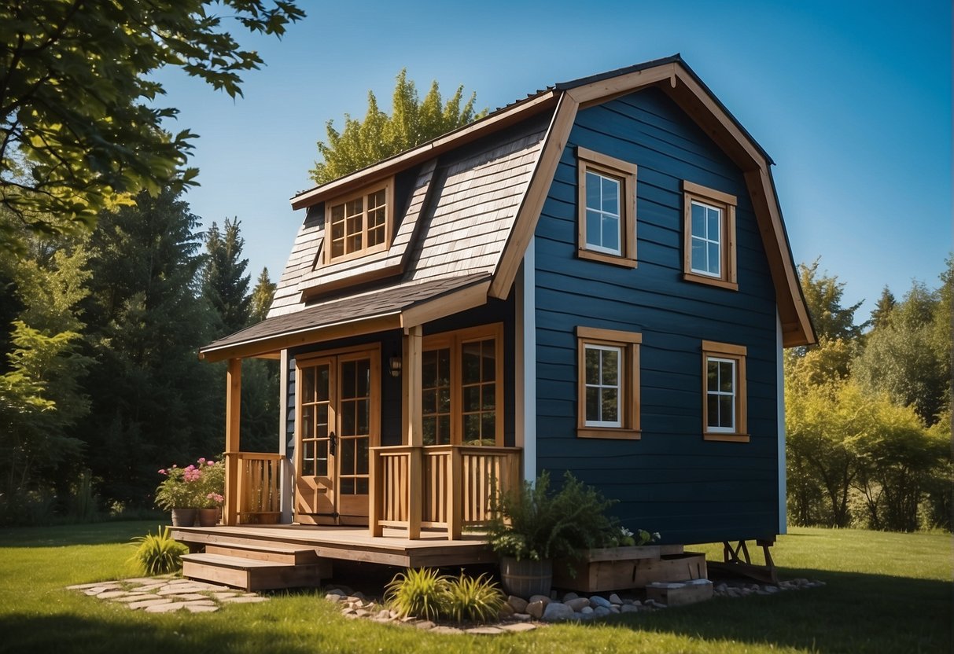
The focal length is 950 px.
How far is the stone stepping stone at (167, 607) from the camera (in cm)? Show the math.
Edges: (144, 609), (184, 604)
Physical span ≈ 36.9 cm
Apparent span = √((184 - 144)² + (609 - 604)²) = 40 px
Depth = focal length · physical span / apparent span = 950 · 36.9 / 40 = 876.4 cm
